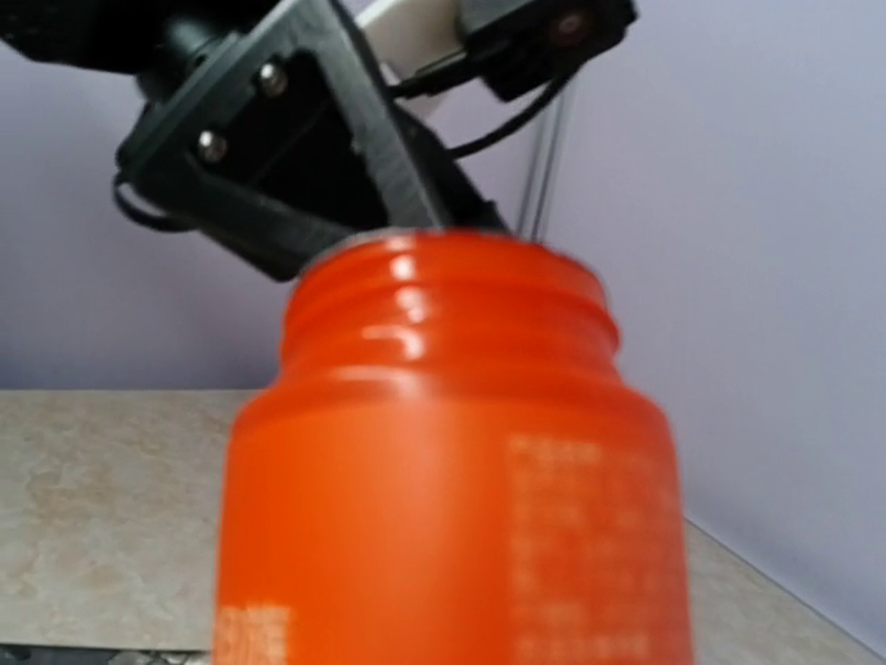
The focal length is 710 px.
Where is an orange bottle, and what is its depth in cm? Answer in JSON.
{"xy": [453, 495], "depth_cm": 5.4}
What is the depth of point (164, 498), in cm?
54.6
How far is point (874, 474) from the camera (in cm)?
54.4
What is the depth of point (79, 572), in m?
0.43
